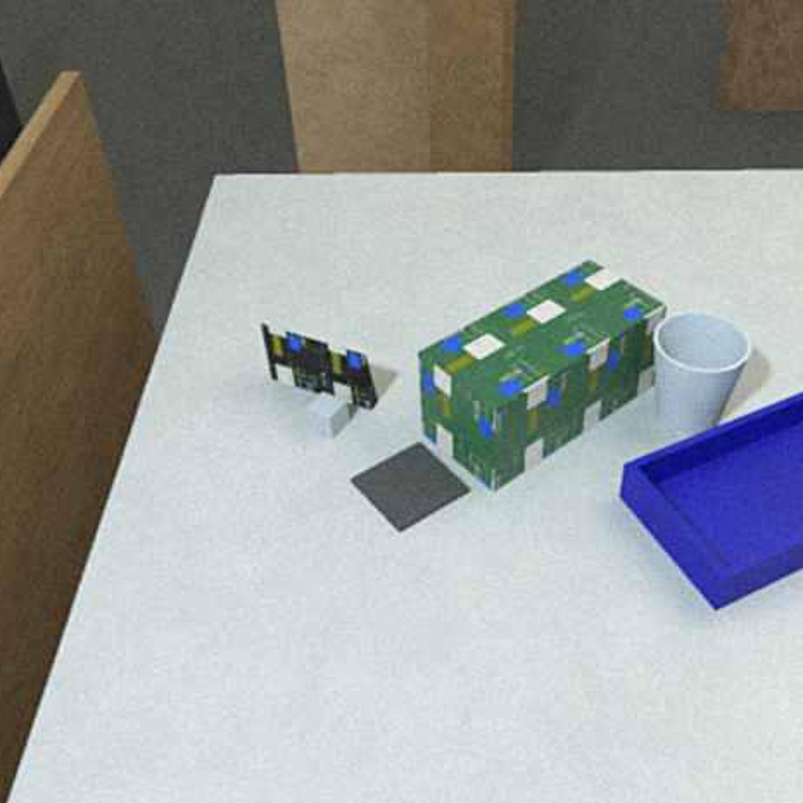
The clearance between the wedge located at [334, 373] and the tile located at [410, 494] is 2.5 in.
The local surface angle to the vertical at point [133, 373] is 0 deg.
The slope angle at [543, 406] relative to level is 90 deg.
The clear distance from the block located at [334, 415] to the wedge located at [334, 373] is 0.8 in.
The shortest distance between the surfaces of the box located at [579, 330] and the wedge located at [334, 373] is 2.3 in.
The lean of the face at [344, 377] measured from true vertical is 0 deg.
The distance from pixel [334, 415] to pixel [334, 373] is 1.9 in.
